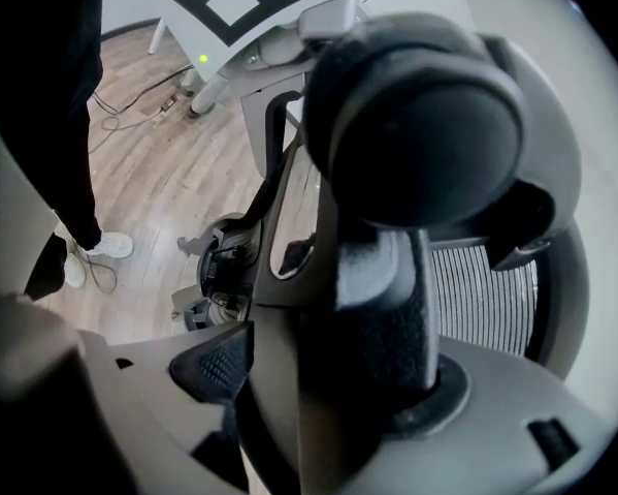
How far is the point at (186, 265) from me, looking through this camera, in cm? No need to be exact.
About 71 cm from the camera.
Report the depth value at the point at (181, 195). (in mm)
Somewhere near 725 mm.
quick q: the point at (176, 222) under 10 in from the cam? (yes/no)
no
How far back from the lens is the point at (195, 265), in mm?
That's 745 mm.
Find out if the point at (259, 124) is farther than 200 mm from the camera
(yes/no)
no
